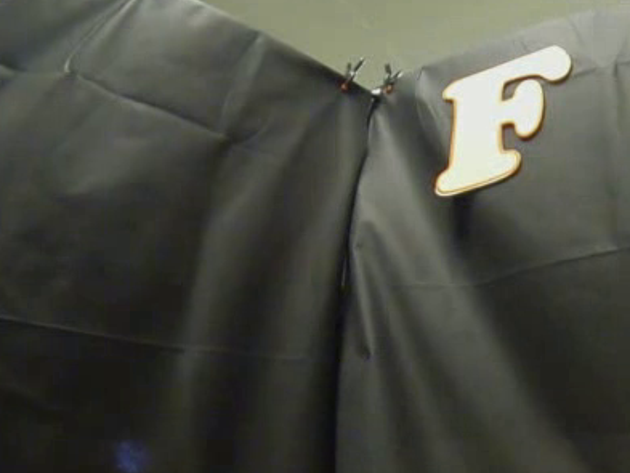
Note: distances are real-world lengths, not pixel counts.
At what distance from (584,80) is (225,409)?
884 mm

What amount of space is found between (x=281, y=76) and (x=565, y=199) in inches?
28.34

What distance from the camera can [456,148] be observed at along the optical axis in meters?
0.994

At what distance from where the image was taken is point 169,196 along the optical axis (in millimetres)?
848

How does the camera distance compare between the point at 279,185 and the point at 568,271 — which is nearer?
the point at 568,271

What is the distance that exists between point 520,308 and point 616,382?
201mm

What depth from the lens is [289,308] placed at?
2.964 feet

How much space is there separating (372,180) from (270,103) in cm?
30.5

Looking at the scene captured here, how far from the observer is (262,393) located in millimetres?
799

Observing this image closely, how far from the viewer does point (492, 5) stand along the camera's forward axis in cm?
124.1

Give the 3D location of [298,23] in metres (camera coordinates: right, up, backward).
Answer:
(-0.139, 0.728, -1.483)

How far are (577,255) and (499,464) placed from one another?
0.366 m

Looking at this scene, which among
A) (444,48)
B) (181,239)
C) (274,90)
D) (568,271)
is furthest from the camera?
(444,48)

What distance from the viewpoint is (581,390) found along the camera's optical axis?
57.0cm

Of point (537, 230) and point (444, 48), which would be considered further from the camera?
point (444, 48)

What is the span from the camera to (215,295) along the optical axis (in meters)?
0.826

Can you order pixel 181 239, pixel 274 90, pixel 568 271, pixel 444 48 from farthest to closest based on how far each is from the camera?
pixel 444 48 > pixel 274 90 > pixel 181 239 > pixel 568 271

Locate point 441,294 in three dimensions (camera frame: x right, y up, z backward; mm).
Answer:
(212, -110, -830)

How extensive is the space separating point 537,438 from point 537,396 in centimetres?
6.7

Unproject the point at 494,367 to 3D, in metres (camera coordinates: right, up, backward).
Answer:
(0.260, -0.220, -0.694)

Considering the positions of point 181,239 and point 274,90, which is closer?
point 181,239

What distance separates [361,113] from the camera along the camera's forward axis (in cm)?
127.5

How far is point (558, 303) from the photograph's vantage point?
652 mm
